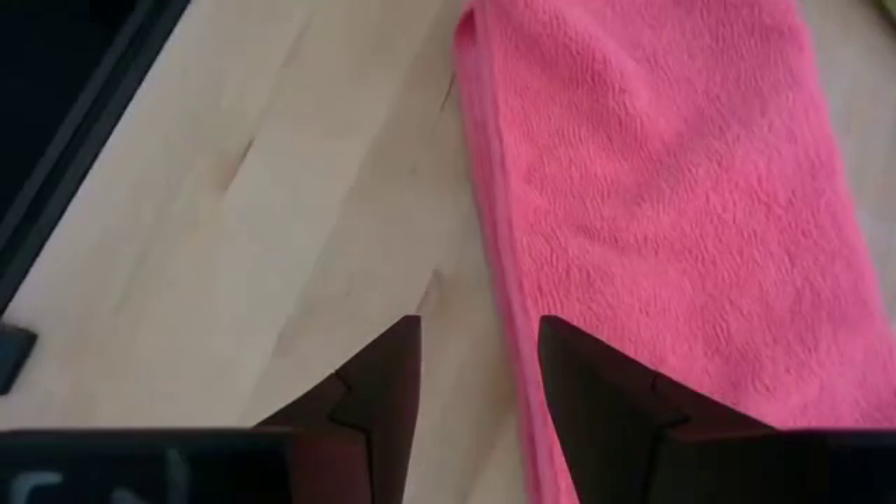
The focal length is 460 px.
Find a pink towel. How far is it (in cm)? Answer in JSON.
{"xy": [669, 230], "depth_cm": 18.8}
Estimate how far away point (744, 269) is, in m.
0.18
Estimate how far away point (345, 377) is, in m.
0.07
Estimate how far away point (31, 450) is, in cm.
3.4
